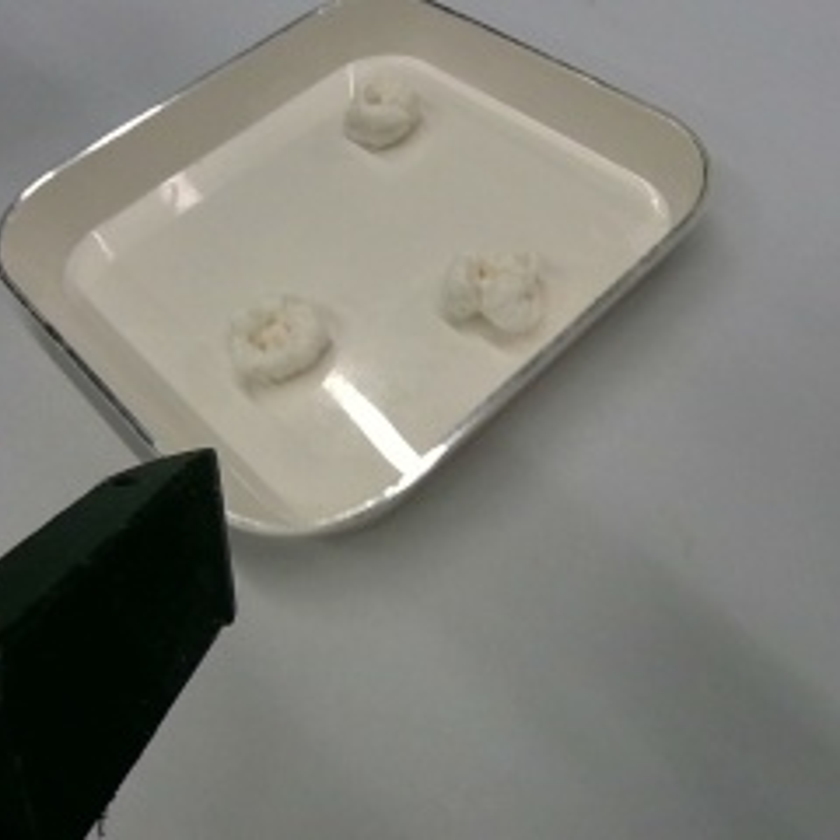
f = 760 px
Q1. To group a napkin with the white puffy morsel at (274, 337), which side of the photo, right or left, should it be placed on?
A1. Left.

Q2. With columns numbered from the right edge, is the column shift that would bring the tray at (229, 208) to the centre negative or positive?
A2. Negative.

